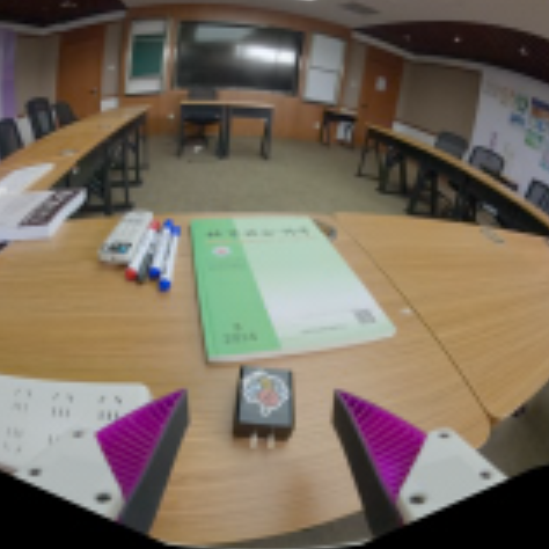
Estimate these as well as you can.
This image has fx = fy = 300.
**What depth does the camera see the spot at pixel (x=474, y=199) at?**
around 238.8 centimeters

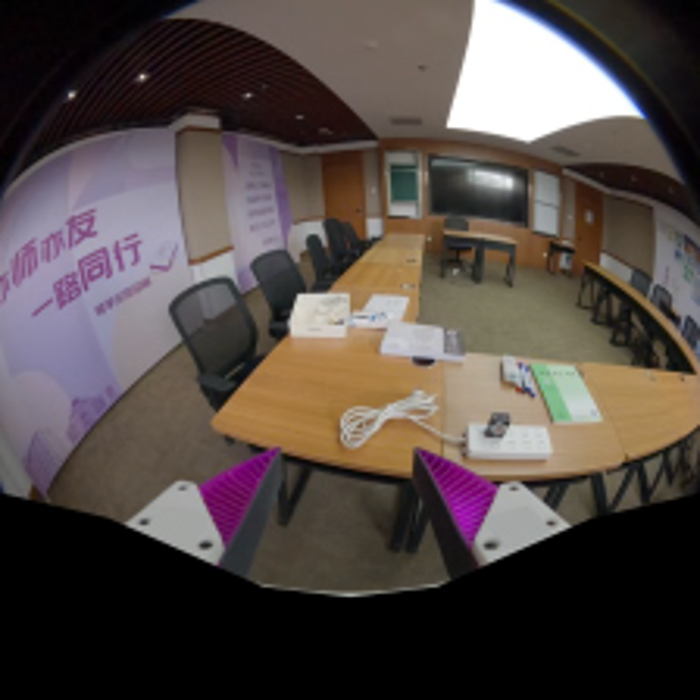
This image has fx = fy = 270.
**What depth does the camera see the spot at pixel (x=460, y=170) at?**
around 438.9 centimeters

